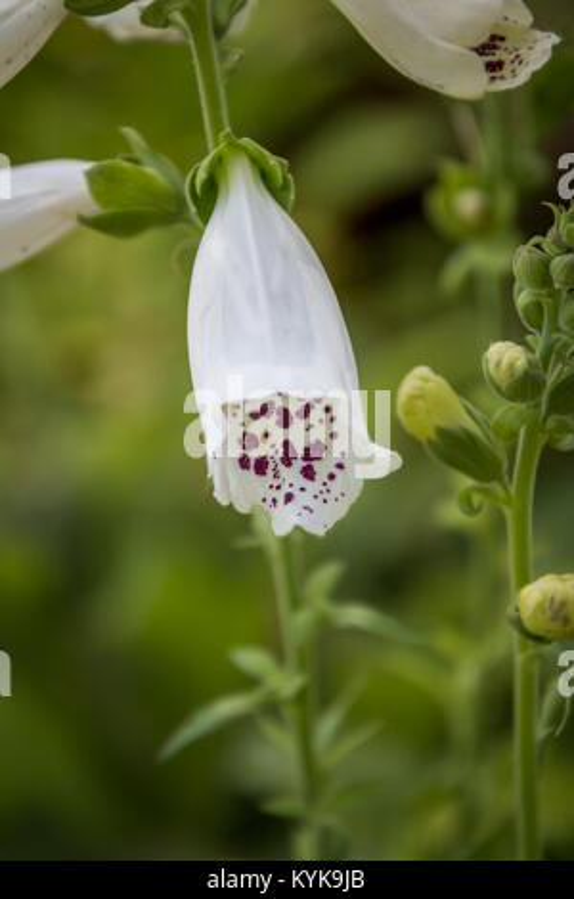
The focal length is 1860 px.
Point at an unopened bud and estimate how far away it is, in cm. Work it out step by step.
Location: (446, 425)
Edge pixels: (404, 379), (492, 481)
Span in pixels = √((492 − 404)² + (481 − 379)²) = 135 px
Actual span ≈ 1.9 cm
Distance from the camera = focal length × actual span ÷ span in pixels = 1860 × 1.9 ÷ 135 = 26.2 cm
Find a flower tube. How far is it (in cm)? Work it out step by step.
Location: (274, 366)
Edge pixels: (232, 155), (312, 530)
Span in pixels = √((312 − 232)² + (530 − 155)²) = 383 px
Actual span ≈ 5.1 cm
Distance from the camera = focal length × actual span ÷ span in pixels = 1860 × 5.1 ÷ 383 = 24.8 cm
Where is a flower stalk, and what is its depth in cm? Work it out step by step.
Location: (523, 647)
Edge pixels: (527, 429), (527, 857)
Span in pixels = 857 − 429 = 428 px
Actual span ≈ 5.9 cm
Distance from the camera = focal length × actual span ÷ span in pixels = 1860 × 5.9 ÷ 428 = 25.6 cm
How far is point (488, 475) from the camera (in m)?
0.254
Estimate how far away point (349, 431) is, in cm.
24.5
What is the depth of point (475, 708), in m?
0.341
